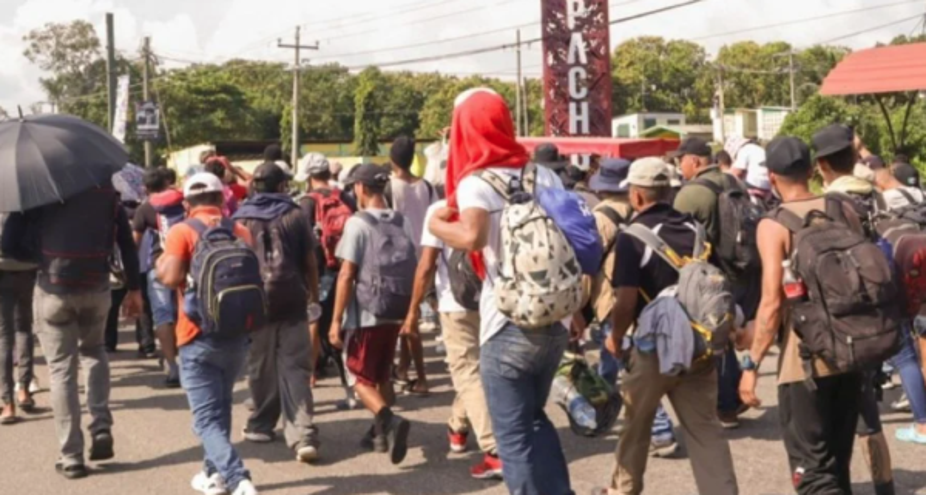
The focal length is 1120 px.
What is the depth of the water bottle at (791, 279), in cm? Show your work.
Endpoints: (786, 259), (797, 300)
Physical size ~ 17.6 cm
Size in pixels = sqrt((797 - 786)**2 + (300 - 259)**2) = 42 px
Distance from the camera = focal length * physical size / size in pixels = 1120 * 17.6 / 42 = 469.3 cm
